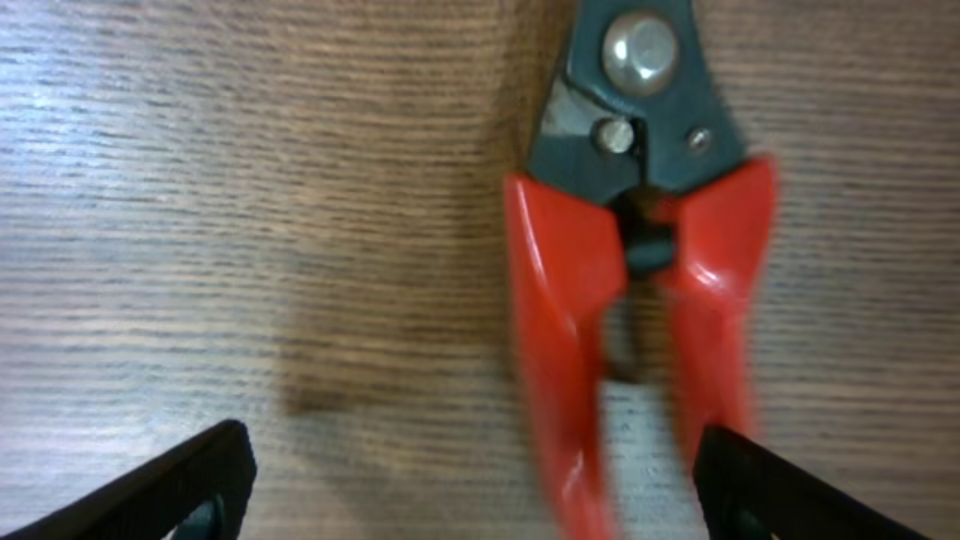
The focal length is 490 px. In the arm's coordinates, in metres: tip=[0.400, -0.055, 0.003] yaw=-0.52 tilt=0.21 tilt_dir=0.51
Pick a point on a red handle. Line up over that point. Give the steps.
Red handle: pixel (722, 218)
Spot straight below the gripper: (467, 405)
Gap right in the picture ≈ 0.044 m
Gap up in the picture ≈ 0.045 m
Picture right, in the arm's axes = (cos(yaw), sin(yaw)) = (cos(-0.52), sin(-0.52)) = (0.868, -0.497)
Picture up, in the arm's axes = (-sin(yaw), cos(yaw)) = (0.497, 0.868)
Move = gap right × picture right + gap up × picture up = 0.044 × (0.868, -0.497) + 0.045 × (0.497, 0.868) = (0.061, 0.017) m
Target = tip + move = (0.400, -0.055) + (0.061, 0.017) = (0.461, -0.038) m
Length of the move = √(0.061² + 0.017²) = 0.063 m
Lined up to begin with (within 0.02 m)? 0.063 ≥ 0.02, so no
